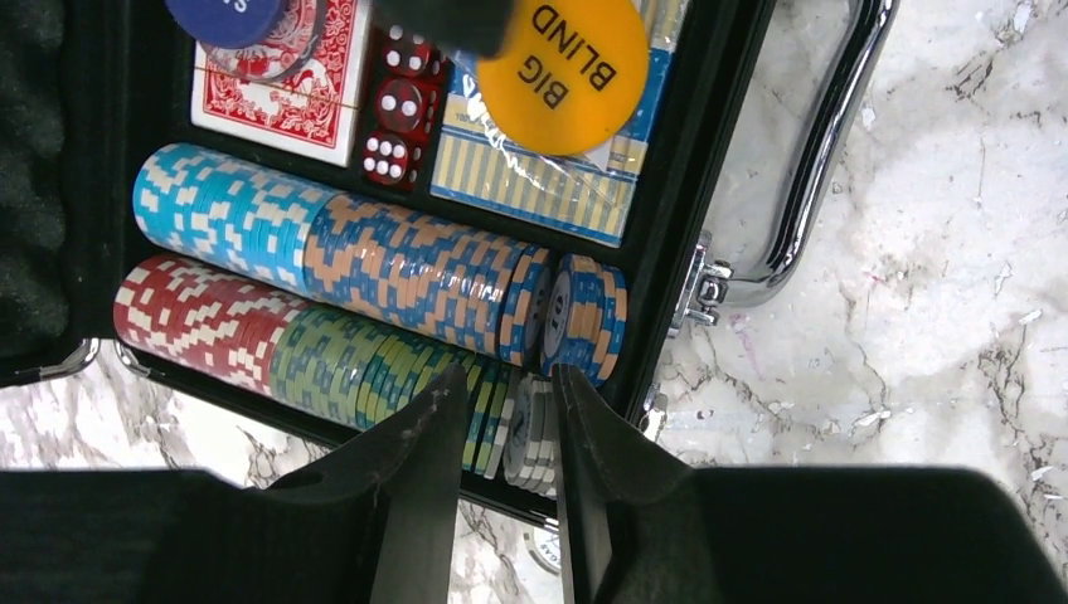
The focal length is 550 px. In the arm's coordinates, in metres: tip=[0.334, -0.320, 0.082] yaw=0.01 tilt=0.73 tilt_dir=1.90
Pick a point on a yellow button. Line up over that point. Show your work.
Yellow button: pixel (562, 84)
Spot straight below the gripper: (533, 357)
Gap right in the picture ~ 0.009 m
Gap up in the picture ~ 0.079 m
Picture right, in the arm's axes = (cos(yaw), sin(yaw)) = (cos(0.01), sin(0.01)) = (1.000, 0.010)
Picture up, in the arm's axes = (-sin(yaw), cos(yaw)) = (-0.010, 1.000)
Move = gap right * picture right + gap up * picture up = 0.009 * (1.000, 0.010) + 0.079 * (-0.010, 1.000) = (0.008, 0.079) m
New position = tip + move = (0.334, -0.320) + (0.008, 0.079) = (0.342, -0.241) m
Distance to move = sqrt(0.008**2 + 0.079**2) = 0.079 m
Lined up before the move (within 0.02 m)? 0.079 >= 0.02, so no
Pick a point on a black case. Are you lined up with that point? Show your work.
Black case: pixel (127, 50)
Spot straight below the gripper: (533, 357)
Gap right in the picture ~ -0.138 m
Gap up in the picture ~ 0.097 m
Picture right, in the arm's axes = (cos(yaw), sin(yaw)) = (cos(0.01), sin(0.01)) = (1.000, 0.010)
Picture up, in the arm's axes = (-sin(yaw), cos(yaw)) = (-0.010, 1.000)
Move = gap right * picture right + gap up * picture up = -0.138 * (1.000, 0.010) + 0.097 * (-0.010, 1.000) = (-0.139, 0.096) m
New position = tip + move = (0.334, -0.320) + (-0.139, 0.096) = (0.195, -0.224) m
Distance to move = sqrt((-0.139)**2 + 0.096**2) = 0.169 m
Lined up (within 0.02 m)? 0.169 >= 0.02, so no
